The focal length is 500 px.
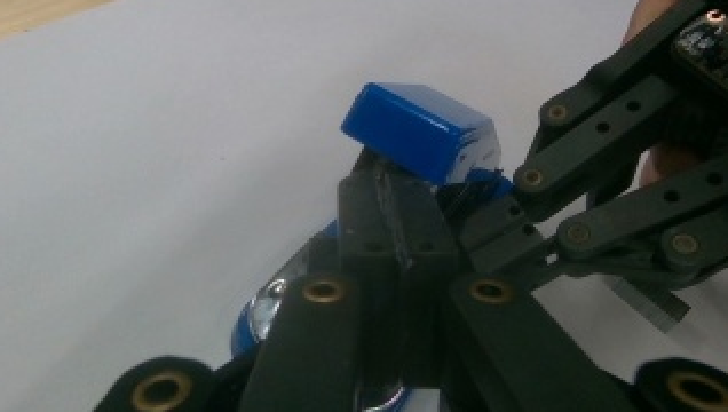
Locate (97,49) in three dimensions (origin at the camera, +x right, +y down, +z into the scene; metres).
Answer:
(-0.141, -0.083, 0.248)

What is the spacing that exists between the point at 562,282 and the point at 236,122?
6.23 inches

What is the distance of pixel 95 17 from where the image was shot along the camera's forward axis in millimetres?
266

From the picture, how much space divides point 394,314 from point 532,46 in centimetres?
32.1

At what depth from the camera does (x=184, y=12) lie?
0.945 ft

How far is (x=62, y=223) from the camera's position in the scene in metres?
0.176

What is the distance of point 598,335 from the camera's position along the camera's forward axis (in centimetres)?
19.3

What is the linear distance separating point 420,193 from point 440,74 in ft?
0.748

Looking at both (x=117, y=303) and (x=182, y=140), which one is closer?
(x=117, y=303)

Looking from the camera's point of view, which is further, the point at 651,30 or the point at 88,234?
the point at 88,234

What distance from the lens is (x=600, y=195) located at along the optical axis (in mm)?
158

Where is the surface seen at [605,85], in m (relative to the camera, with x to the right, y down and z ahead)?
(0.067, -0.033, 0.140)

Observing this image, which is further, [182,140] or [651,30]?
[182,140]

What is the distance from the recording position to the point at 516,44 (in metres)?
0.339

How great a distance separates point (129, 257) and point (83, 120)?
0.081 meters

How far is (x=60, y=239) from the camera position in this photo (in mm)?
172

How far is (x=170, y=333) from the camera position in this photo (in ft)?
0.521
